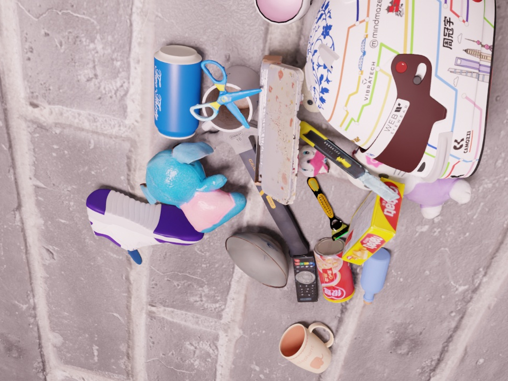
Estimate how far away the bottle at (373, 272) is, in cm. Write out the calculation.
Edges: (381, 247), (368, 303)
Real size across the view ~ 11.8 cm
Apparent size = sqrt((381 - 368)**2 + (303 - 247)**2) = 57 px
Focal length ~ 490 px
Depth = focal length * real size / apparent size = 490 * 11.8 / 57 = 101.4 cm
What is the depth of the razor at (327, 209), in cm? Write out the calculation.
Edges: (315, 177), (342, 236)
Real size across the view ~ 12.6 cm
Apparent size = sqrt((342 - 315)**2 + (236 - 177)**2) = 65 px
Depth = focal length * real size / apparent size = 490 * 12.6 / 65 = 95.0 cm
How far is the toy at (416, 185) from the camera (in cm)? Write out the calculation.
Edges: (352, 154), (471, 190)
Real size across the view ~ 21.4 cm
Apparent size = sqrt((471 - 352)**2 + (190 - 154)**2) = 124 px
Depth = focal length * real size / apparent size = 490 * 21.4 / 124 = 84.6 cm
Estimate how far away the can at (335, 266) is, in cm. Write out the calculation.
Edges: (325, 237), (341, 302)
Real size across the view ~ 13.6 cm
Apparent size = sqrt((341 - 325)**2 + (302 - 237)**2) = 67 px
Depth = focal length * real size / apparent size = 490 * 13.6 / 67 = 99.5 cm
